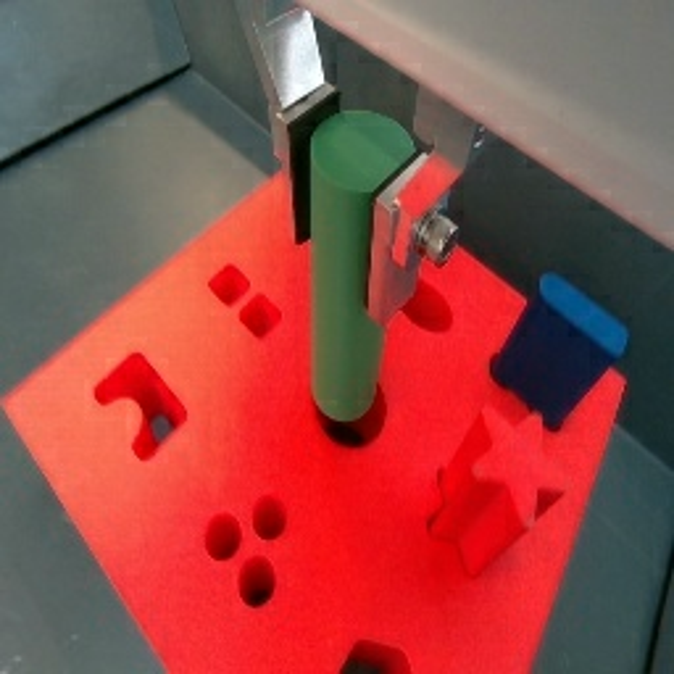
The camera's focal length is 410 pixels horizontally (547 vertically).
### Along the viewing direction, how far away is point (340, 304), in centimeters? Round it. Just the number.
14

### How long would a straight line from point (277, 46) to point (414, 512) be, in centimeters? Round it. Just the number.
15

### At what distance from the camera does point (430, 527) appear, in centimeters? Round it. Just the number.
18

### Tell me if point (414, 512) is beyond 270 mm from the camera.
No

